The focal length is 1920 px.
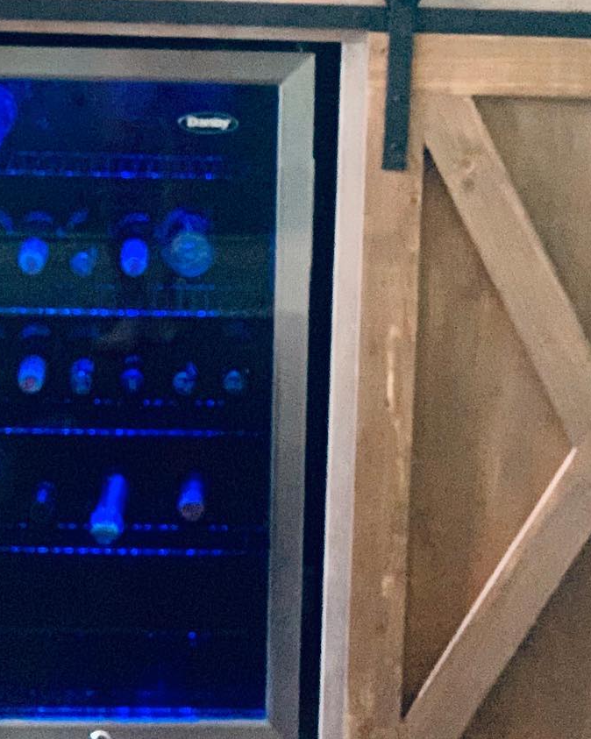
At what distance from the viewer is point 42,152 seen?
2347 millimetres

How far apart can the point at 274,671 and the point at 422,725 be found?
21 centimetres

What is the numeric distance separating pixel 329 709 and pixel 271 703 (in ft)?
0.30

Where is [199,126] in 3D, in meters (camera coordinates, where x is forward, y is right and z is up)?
(2.34, -0.12, 0.30)

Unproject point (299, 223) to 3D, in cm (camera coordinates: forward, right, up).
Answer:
(232, 0, 18)

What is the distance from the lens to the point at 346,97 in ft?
7.39

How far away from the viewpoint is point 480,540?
235 cm

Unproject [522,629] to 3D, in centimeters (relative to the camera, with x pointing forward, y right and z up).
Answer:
(234, 28, -32)

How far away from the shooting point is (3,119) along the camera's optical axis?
2333 millimetres

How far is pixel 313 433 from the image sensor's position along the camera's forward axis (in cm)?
248

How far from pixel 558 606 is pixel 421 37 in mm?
718

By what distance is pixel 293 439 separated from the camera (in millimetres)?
2382

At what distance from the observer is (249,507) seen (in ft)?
8.13

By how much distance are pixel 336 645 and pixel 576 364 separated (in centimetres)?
46

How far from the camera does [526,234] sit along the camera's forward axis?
7.34ft

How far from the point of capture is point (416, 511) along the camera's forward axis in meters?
2.34

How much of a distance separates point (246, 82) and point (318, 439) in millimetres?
485

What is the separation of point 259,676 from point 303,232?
23.6 inches
